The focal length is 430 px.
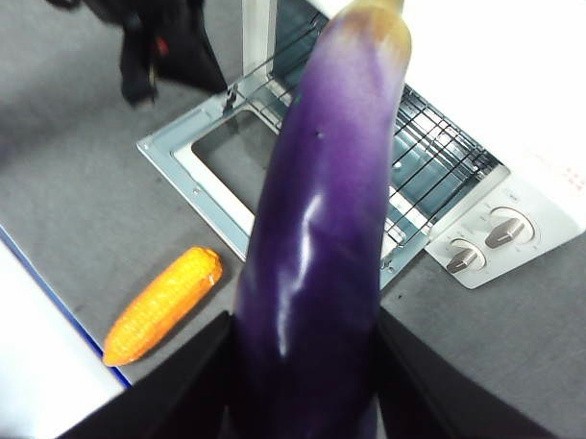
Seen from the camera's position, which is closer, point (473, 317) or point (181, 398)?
point (181, 398)

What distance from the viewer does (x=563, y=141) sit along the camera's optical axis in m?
0.325

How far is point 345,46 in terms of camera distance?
0.122 meters

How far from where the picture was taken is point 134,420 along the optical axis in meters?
0.071

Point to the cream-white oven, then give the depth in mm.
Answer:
(523, 85), 343 mm

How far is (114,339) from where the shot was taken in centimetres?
39.2

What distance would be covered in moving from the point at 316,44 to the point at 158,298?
1.079 feet

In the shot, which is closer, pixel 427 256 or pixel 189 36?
pixel 189 36

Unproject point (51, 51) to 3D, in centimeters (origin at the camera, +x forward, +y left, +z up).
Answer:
(55.1, 30.4, 21.2)

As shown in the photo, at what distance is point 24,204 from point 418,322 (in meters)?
0.441

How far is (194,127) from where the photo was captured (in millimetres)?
523

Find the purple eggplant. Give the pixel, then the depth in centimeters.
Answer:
[330,202], 9.9 centimeters

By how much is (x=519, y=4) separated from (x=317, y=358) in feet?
1.359

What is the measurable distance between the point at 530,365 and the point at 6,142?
628 mm

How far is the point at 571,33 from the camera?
14.76 inches

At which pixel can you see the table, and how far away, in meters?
[82, 182], 0.487 meters

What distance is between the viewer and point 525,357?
0.465 m

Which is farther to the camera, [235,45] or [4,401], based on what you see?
[235,45]

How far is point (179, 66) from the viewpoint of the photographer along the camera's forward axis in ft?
1.110

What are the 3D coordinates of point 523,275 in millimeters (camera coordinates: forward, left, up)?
(503, -268, -65)
